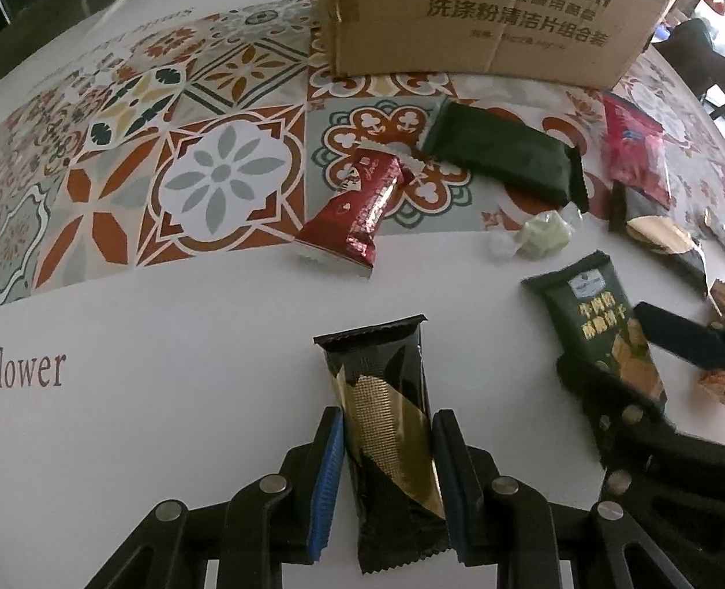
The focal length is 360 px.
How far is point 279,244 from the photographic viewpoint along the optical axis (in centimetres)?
15.1

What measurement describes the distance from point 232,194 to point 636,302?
0.211 metres

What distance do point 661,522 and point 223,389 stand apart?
0.154 meters

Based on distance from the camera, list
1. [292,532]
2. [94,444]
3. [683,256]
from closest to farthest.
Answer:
1. [292,532]
2. [94,444]
3. [683,256]

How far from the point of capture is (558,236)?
14.4cm

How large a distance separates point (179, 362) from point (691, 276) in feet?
0.912

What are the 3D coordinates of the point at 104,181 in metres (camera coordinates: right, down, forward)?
(-0.161, -0.074, 0.169)

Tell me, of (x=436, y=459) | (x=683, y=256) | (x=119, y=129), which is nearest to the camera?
(x=436, y=459)

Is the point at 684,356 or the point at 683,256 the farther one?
the point at 683,256

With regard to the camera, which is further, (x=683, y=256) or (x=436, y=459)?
(x=683, y=256)

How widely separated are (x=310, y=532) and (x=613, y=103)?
285 mm

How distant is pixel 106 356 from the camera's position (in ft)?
0.435

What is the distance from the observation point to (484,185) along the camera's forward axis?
6.45 inches

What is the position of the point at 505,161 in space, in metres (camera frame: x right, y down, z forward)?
(0.070, -0.068, 0.159)

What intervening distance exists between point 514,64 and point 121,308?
270 mm

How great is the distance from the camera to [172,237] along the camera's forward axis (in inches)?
6.04

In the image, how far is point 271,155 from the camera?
16.9cm

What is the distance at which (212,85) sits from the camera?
0.642 ft

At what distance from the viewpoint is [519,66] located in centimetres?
18.8

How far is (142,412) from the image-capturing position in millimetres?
125

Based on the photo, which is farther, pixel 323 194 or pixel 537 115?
pixel 537 115

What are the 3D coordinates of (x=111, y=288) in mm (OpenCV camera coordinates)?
(-125, -6, 145)

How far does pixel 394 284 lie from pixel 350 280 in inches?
0.72
